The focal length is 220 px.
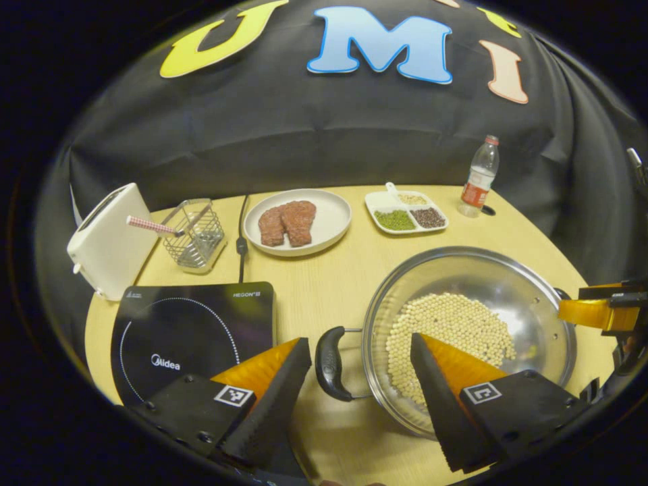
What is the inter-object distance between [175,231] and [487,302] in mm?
502

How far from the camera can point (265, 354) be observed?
119 mm

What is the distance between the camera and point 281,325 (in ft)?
0.883

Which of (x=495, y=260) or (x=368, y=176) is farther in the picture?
(x=368, y=176)

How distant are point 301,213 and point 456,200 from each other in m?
0.420

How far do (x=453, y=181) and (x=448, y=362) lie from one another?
65.6 centimetres

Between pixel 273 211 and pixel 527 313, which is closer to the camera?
pixel 527 313

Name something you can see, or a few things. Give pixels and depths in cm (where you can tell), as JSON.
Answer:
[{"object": "wire basket", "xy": [194, 233]}, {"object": "steel pot", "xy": [470, 317], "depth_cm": 23.1}, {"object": "white toaster", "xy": [106, 243]}, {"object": "induction cooktop", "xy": [194, 331], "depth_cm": 20.6}]

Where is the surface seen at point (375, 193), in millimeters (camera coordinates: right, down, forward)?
(127, -142, 516)

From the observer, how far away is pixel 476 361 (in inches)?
3.27

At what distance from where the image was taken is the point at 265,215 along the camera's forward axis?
17.68 inches

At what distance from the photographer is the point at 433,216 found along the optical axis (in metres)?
0.425

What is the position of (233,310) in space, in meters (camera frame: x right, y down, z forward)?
(-0.111, 0.091, 0.232)

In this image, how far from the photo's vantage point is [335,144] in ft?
1.604

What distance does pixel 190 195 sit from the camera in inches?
21.54

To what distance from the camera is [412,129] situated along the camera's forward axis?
1.495 feet

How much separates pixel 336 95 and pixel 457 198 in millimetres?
453

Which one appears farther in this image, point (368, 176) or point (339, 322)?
point (368, 176)
